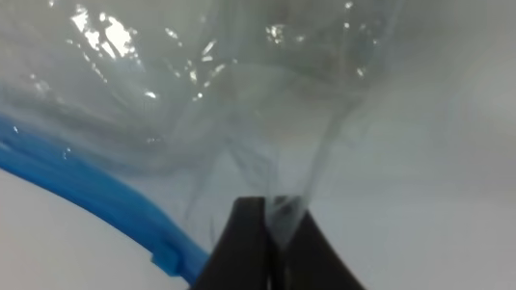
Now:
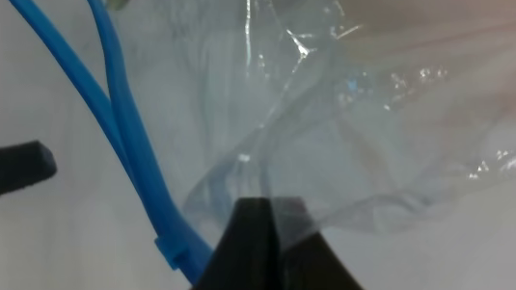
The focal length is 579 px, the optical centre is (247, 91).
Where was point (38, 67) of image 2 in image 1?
out of view
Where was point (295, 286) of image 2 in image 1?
on the gripper
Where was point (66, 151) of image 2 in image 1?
out of view
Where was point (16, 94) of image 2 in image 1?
out of view
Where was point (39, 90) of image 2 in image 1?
out of view
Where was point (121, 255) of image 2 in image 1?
out of view
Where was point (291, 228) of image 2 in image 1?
on the gripper
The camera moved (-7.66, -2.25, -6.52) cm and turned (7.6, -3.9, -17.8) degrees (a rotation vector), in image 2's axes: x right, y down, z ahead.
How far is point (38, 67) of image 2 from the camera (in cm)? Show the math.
In image 1: out of view, so can't triangulate
Estimated depth ≈ 37.0 cm
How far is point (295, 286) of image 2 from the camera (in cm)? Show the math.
In image 1: it moves with the camera, so can't triangulate
Estimated depth ≈ 8.4 cm
